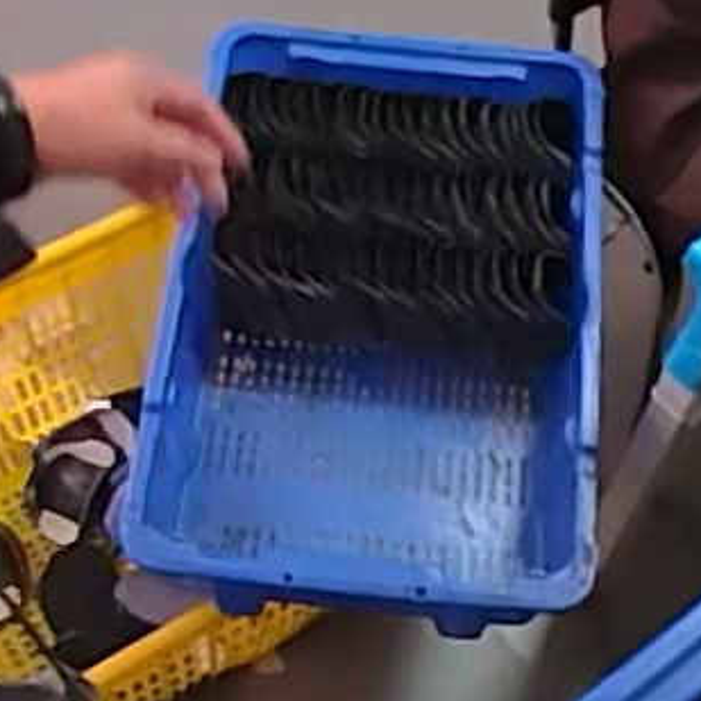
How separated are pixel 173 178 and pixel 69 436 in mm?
1090

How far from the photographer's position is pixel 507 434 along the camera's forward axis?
1.42m

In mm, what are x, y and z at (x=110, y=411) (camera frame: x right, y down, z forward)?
(-328, 84, 1800)

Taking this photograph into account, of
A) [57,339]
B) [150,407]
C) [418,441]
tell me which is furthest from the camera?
[57,339]

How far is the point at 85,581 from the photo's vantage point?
1722 mm

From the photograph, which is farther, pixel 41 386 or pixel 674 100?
pixel 41 386

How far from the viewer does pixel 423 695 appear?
168.4 cm

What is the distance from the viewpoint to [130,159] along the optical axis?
0.74 metres

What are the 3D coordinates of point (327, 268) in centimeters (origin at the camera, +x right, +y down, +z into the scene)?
(-2.4, -8.4, 138.4)

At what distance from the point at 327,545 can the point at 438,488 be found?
0.430 feet

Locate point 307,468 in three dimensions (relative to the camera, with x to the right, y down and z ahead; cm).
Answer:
(-4.6, 12.6, 140.9)

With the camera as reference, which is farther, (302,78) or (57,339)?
(57,339)

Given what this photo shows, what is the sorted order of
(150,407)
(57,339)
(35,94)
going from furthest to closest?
(57,339), (150,407), (35,94)

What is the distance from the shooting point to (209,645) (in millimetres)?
1563

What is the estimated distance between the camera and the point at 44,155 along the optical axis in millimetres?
727

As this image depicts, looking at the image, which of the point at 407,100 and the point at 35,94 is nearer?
the point at 35,94

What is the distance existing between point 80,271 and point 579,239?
23.30 inches

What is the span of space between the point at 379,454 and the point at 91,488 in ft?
1.82

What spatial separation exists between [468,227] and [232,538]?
410 millimetres

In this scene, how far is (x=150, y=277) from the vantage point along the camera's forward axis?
1.72 metres

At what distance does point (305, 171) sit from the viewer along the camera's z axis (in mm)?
1428

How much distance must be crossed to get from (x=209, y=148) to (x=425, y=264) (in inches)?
24.87

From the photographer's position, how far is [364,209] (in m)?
1.41
